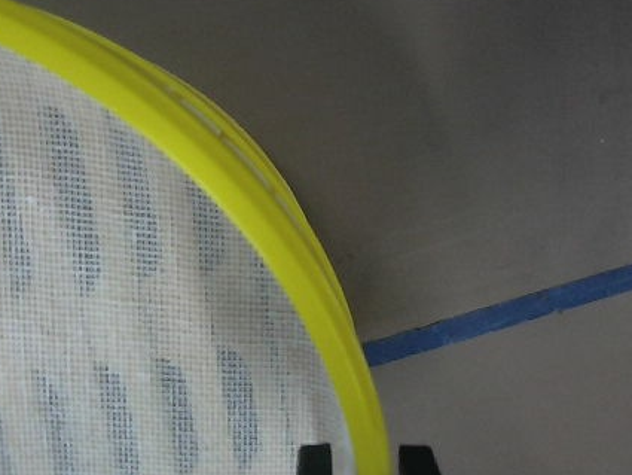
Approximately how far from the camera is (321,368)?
14.9 centimetres

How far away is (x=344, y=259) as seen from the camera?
0.247 meters

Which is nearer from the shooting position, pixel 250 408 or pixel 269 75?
pixel 250 408

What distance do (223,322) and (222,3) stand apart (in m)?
0.122

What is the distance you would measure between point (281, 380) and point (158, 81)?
0.244 feet

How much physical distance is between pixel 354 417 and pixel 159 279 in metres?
0.058

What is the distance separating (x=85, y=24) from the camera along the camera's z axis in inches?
8.89

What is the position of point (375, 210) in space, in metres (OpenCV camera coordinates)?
(0.021, -0.010, 0.245)

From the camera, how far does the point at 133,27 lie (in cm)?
22.7

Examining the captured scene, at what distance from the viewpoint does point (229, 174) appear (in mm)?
111

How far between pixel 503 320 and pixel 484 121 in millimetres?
74

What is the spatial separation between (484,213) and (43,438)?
0.531 feet

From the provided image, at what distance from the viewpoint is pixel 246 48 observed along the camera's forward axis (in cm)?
23.1

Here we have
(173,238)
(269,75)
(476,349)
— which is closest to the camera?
(173,238)

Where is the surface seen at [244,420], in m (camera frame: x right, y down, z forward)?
(-0.016, 0.042, 0.159)

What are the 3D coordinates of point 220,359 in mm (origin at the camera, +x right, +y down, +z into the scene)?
(-22, 28, 156)

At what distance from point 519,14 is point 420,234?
0.275ft

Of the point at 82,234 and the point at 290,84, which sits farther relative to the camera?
the point at 290,84

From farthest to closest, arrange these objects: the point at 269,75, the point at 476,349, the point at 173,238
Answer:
the point at 476,349 > the point at 269,75 > the point at 173,238

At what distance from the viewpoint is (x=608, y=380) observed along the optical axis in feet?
0.868

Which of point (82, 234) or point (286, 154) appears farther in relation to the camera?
point (286, 154)

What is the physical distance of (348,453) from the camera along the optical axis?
0.496ft

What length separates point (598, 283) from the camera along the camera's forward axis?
25.7cm
